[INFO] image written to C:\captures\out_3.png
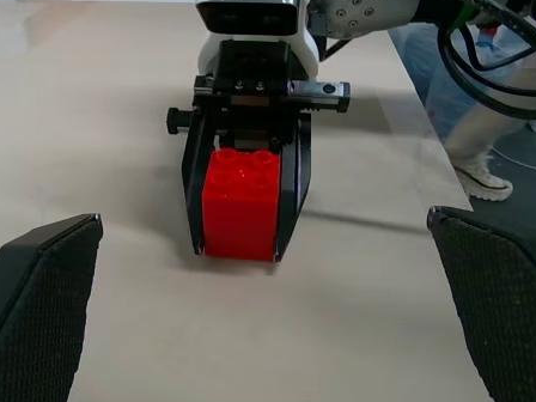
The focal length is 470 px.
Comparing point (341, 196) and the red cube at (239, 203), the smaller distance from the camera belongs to the red cube at (239, 203).
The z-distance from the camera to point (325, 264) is 8.7 inches.
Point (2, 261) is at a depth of 2.7 inches.
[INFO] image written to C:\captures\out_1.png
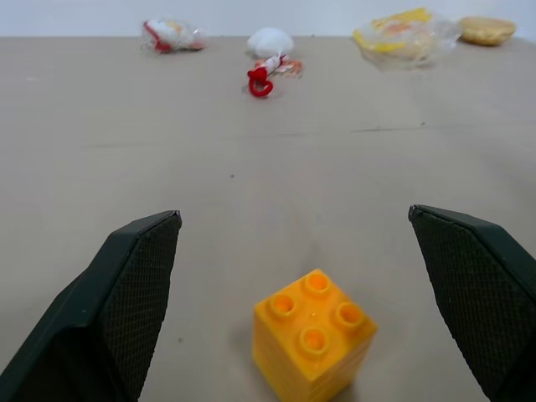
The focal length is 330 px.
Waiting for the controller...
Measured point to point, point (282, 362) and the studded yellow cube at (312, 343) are 0.5 inches apart.
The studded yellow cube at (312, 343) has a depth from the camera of 4.5 inches.
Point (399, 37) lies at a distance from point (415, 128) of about 9.4 inches.
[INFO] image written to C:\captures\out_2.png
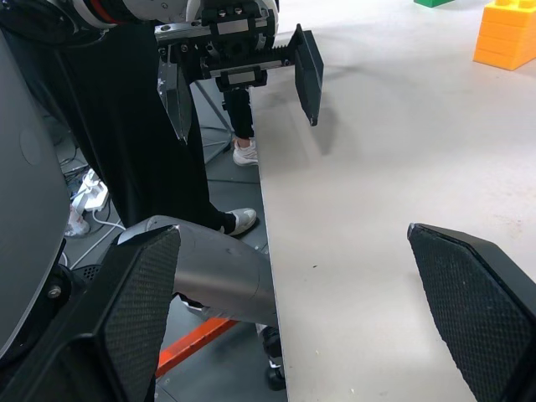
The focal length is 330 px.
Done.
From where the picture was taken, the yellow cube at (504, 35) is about 8.6 inches away.
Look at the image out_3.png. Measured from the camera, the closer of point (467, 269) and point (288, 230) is point (467, 269).
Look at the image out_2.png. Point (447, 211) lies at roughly 5.9 inches from the camera.
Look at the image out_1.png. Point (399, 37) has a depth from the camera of 19.7 inches.
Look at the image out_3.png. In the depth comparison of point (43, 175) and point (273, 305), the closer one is point (273, 305).
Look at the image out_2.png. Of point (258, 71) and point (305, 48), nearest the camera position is point (305, 48).
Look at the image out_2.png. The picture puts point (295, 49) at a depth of 8.3 inches.
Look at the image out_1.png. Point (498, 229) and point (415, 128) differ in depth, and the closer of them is point (498, 229).
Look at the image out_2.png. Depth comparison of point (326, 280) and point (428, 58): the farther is point (428, 58).
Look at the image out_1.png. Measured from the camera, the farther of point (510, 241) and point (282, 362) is point (282, 362).
